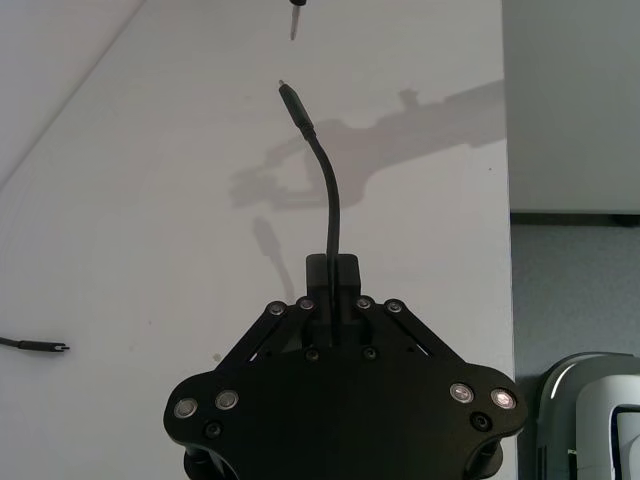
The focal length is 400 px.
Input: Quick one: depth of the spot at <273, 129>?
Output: I'd say 38.4 cm.
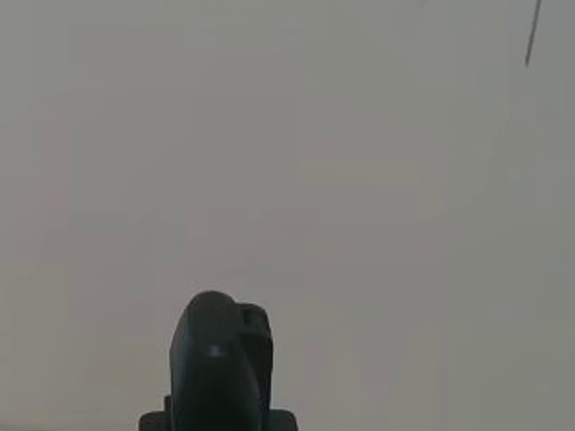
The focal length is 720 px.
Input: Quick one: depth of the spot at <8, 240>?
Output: I'd say 66.6 cm.
